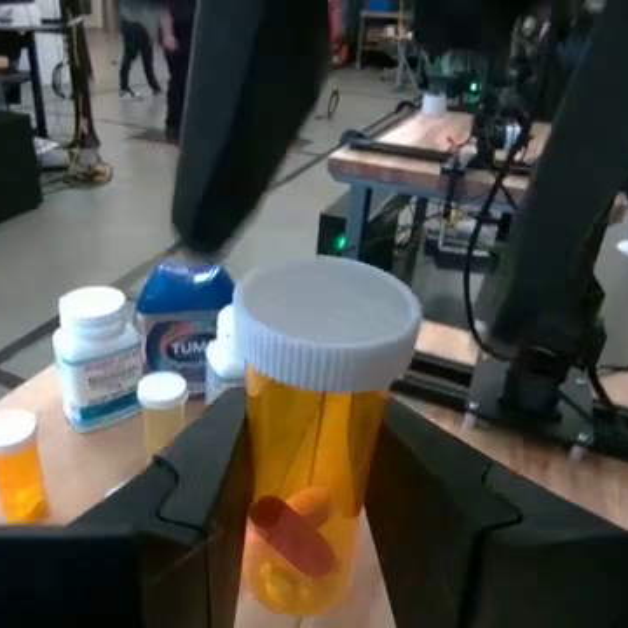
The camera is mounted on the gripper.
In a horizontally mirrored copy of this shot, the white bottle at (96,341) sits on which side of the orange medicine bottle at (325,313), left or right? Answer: right
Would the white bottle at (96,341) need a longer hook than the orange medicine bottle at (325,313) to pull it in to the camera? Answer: yes
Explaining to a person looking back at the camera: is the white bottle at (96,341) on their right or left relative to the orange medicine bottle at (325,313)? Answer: right
